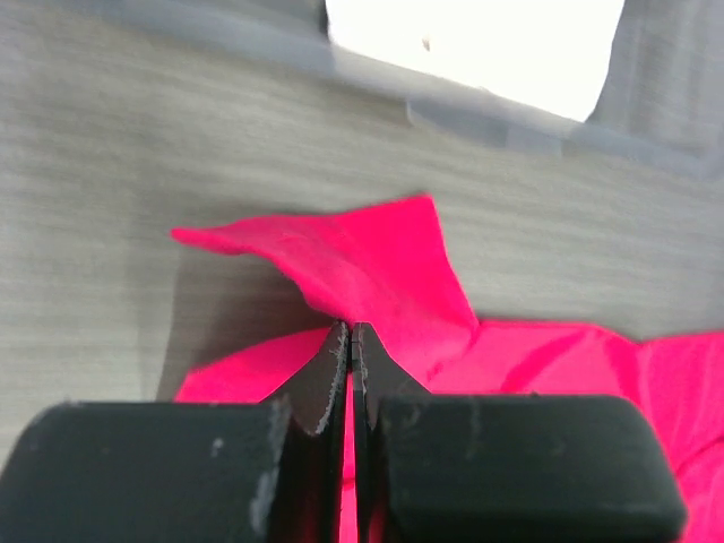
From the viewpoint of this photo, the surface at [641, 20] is 35.7cm away.
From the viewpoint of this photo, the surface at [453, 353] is 29.8cm away.
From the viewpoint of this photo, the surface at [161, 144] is 22.6cm away.
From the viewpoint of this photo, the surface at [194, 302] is 24.3cm away.
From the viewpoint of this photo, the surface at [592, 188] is 35.9cm away.
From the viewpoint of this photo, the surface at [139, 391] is 23.7cm away.
